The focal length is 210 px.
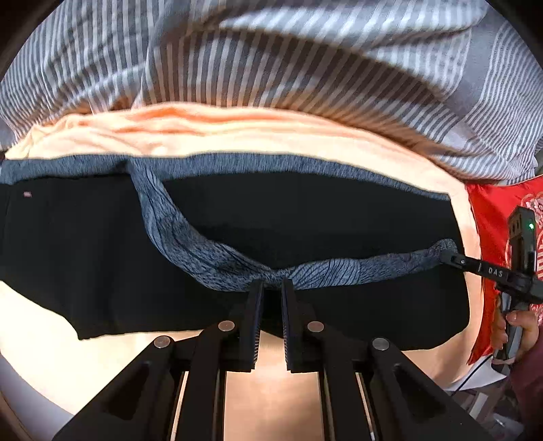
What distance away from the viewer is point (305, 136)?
0.761ft

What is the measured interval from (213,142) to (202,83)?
7.4cm

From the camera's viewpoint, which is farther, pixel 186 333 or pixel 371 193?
pixel 371 193

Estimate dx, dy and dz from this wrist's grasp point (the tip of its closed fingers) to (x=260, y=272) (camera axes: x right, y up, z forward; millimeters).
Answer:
(-9, 2, 30)

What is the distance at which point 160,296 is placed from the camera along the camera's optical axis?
0.143m

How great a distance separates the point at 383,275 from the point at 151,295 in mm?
225

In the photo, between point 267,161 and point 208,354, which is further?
point 267,161

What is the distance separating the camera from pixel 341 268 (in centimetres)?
18.6

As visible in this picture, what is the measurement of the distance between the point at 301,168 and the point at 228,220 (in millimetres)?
95

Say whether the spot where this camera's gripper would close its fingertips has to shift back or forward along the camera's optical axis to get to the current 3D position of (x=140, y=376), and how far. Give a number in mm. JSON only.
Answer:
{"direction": "back", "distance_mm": 81}

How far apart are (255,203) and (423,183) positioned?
26.1cm

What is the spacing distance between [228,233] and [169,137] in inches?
5.73

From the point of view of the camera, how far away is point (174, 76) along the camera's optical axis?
161 millimetres

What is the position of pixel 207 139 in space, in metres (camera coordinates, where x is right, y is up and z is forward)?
(-0.075, 0.106, 0.217)

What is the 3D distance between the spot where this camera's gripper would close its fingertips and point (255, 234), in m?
0.063

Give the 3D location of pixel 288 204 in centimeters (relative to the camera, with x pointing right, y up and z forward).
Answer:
(1.5, 2.6, 20.0)

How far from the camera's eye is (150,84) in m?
0.159

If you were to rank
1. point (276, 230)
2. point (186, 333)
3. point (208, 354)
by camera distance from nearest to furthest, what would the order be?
point (208, 354), point (186, 333), point (276, 230)

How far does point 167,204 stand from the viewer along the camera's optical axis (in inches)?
6.35

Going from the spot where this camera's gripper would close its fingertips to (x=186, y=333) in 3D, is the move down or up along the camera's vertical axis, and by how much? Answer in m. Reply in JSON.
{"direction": "down", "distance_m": 0.045}

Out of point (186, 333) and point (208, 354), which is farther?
point (186, 333)

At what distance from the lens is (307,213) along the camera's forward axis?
0.663 feet

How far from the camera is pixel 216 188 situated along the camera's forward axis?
188 mm

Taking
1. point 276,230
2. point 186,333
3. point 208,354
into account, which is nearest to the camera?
point 208,354

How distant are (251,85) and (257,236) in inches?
6.70

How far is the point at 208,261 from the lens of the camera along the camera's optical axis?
154 mm

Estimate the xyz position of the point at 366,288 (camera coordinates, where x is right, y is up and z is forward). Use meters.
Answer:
(0.096, -0.058, 0.194)
